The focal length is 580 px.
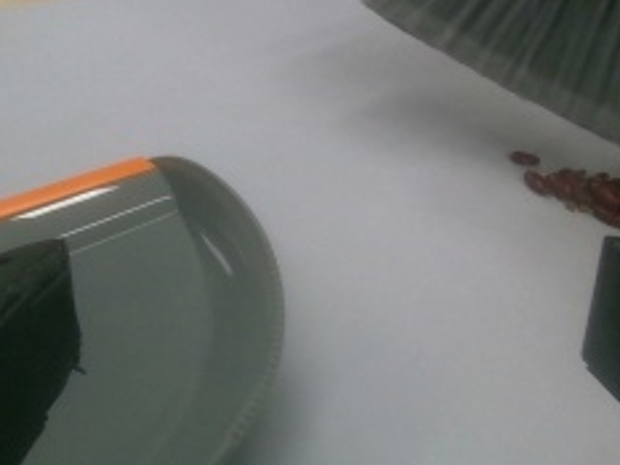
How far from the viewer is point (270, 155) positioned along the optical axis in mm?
275

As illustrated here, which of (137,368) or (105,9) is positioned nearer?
(137,368)

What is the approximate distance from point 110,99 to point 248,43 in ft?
0.34

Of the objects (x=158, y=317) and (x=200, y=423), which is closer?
(x=200, y=423)

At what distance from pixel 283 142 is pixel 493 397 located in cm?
15.2

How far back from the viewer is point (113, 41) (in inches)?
13.07

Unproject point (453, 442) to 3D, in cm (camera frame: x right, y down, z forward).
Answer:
(4.4, 6.5, 18.3)

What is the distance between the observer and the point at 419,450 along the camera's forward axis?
0.18 metres

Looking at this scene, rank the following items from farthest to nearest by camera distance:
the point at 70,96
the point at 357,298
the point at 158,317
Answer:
the point at 70,96, the point at 357,298, the point at 158,317

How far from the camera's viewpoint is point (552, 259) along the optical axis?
253mm

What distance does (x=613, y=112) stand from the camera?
0.26 meters

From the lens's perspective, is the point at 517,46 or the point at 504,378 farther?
the point at 517,46

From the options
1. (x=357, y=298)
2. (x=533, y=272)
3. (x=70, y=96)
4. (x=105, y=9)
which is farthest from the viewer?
(x=105, y=9)

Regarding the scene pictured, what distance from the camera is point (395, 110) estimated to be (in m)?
0.32

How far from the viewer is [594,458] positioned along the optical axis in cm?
18.7

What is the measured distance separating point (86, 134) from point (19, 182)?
0.04m

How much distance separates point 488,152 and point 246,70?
0.466ft

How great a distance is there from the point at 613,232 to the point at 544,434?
124 millimetres

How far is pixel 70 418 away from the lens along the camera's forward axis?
164 millimetres

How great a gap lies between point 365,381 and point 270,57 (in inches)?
8.74

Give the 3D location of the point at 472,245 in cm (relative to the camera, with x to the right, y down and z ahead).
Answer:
(6.9, 0.6, 25.2)

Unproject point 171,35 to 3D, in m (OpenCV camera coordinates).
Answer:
(-0.085, -0.121, 0.348)

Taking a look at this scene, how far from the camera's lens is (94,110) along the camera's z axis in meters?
0.28
